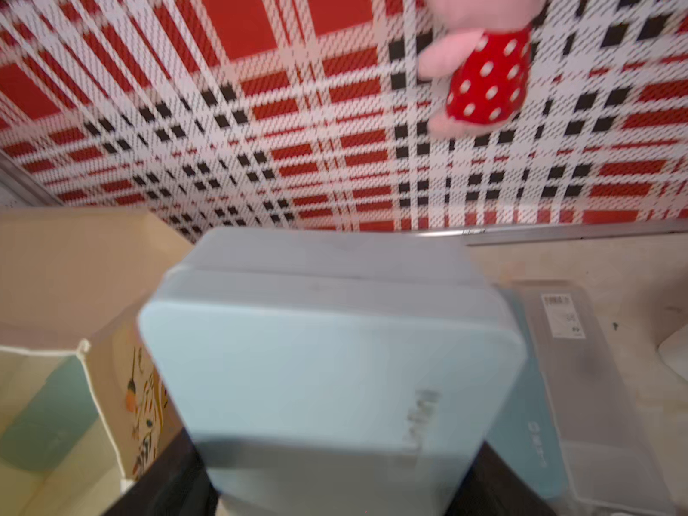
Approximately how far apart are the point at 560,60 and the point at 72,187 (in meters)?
0.792

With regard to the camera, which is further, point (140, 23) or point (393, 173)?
point (393, 173)

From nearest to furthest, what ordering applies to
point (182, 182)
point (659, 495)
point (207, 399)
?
point (207, 399) → point (659, 495) → point (182, 182)

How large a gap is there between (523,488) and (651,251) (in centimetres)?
52.7

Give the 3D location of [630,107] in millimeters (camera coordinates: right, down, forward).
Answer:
(342, -169, 374)

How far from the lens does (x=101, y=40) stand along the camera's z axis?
0.334 m

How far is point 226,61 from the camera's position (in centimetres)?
35.3

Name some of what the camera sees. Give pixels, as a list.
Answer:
- pale blue hard pencil case [330,366]

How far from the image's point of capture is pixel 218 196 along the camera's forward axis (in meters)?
0.528

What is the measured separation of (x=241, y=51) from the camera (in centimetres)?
34.3

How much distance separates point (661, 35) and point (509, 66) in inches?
8.04

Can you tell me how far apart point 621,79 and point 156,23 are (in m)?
0.540

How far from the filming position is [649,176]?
44.2 cm

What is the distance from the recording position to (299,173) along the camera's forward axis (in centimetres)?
48.0

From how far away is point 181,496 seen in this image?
7.0 cm

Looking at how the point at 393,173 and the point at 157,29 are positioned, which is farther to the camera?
the point at 393,173

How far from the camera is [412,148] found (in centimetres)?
43.7

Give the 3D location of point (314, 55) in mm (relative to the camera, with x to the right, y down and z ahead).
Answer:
(-38, -229, 346)
